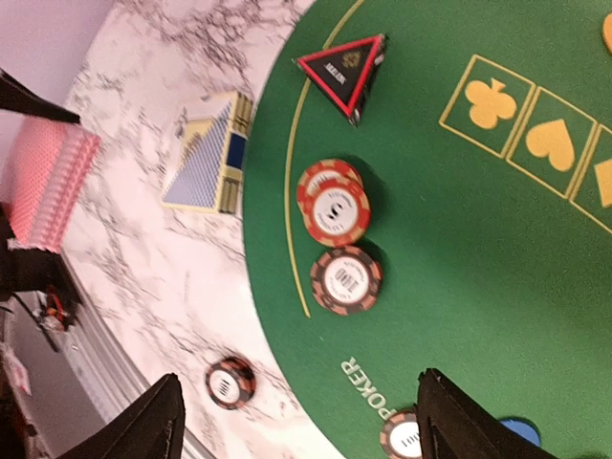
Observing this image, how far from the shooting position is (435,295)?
0.17 meters

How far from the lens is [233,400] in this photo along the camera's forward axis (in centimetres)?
21.7

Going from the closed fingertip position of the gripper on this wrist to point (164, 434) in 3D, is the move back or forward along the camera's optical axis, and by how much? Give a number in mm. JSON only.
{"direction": "back", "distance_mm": 17}

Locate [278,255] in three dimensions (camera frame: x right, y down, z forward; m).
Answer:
(-0.013, 0.019, 0.220)

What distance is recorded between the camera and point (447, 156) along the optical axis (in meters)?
0.18

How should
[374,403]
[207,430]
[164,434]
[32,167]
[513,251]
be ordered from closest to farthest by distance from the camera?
[164,434], [32,167], [513,251], [374,403], [207,430]

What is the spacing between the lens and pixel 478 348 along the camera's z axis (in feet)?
0.53

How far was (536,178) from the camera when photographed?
0.15 m

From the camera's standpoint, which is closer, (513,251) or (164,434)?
(164,434)

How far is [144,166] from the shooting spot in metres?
0.29

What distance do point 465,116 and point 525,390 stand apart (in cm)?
16.6

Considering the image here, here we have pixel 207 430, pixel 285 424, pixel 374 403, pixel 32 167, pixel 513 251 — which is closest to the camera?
pixel 32 167

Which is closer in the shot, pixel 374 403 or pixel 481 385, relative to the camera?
pixel 481 385

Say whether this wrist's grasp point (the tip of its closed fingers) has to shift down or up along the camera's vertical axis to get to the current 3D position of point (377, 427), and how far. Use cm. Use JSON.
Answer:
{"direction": "down", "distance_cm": 7.7}

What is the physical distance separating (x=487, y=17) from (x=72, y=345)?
0.56 m

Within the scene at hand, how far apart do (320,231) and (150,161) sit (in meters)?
0.20

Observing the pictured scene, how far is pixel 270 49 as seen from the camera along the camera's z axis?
238 millimetres

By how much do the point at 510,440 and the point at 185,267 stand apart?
25.3 centimetres

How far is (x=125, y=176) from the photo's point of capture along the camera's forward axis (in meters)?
0.31

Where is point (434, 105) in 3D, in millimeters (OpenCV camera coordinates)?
(83, -74, 180)

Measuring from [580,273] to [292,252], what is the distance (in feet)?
0.59

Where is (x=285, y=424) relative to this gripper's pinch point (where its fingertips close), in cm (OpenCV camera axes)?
(-1.0, 9.2, 11.8)

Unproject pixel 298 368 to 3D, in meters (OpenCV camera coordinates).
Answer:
(0.000, 0.095, 0.208)

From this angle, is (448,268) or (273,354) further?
(273,354)

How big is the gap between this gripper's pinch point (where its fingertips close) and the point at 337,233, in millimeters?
106

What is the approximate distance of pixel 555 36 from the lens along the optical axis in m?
0.14

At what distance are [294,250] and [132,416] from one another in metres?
0.16
